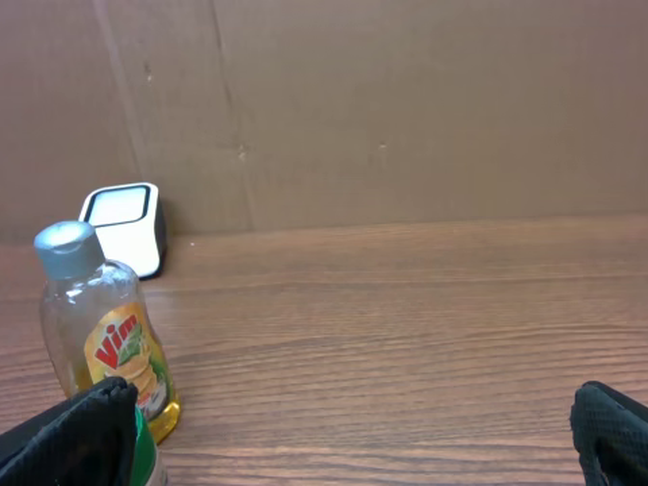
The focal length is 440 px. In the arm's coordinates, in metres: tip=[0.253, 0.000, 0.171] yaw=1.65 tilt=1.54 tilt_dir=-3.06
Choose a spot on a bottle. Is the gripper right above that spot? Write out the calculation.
Bottle: at (101, 339)
Going straight down, the gripper lands: below the image
Gap right in the image ~ -0.166 m
Gap up in the image ~ 0.139 m
Image right, in the arm's axes = (cos(yaw), sin(yaw)) = (cos(1.65), sin(1.65)) = (-0.079, 0.997)
Image up, in the arm's axes = (-sin(yaw), cos(yaw)) = (-0.997, -0.079)
Move = gap right * image right + gap up * image up = -0.166 * (-0.079, 0.997) + 0.139 * (-0.997, -0.079) = (-0.125, -0.176) m
Target = tip + move = (0.253, 0.000) + (-0.125, -0.176) = (0.128, -0.176) m
Length of the move = sqrt((-0.125)**2 + (-0.176)**2) = 0.216 m
Lined up (within 0.02 m)? 0.216 >= 0.02, so no
